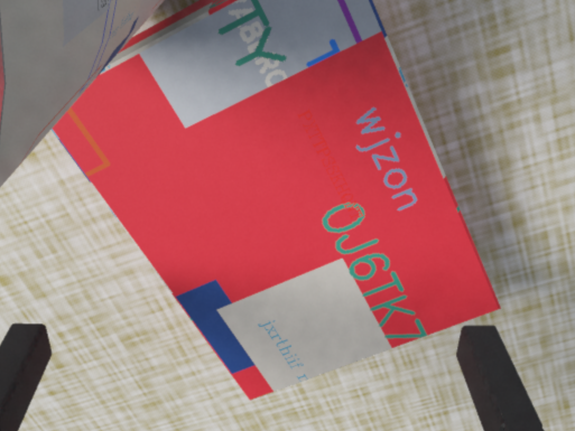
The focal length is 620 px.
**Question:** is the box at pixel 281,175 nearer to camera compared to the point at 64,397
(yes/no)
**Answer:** Yes

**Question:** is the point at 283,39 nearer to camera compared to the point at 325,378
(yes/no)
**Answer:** Yes

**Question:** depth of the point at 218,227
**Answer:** 6.4 inches

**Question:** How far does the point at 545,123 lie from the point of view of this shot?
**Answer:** 7.1 inches

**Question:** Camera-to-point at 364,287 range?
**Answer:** 6.8 inches

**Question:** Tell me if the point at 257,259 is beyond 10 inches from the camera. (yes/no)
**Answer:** No

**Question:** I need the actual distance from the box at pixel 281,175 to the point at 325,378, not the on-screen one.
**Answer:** 4.1 inches

